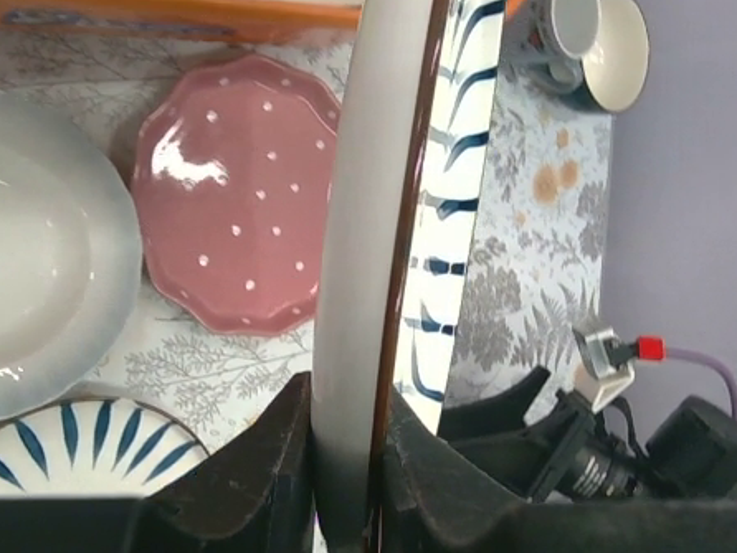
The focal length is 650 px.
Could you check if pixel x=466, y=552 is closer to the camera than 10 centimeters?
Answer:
Yes
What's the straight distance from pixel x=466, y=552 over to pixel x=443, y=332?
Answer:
19.1 centimeters
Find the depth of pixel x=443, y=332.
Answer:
23.2 centimeters
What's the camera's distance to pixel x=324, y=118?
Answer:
49.5 centimeters
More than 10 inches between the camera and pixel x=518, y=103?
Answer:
Yes
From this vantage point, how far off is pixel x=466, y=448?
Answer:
47.7 centimeters
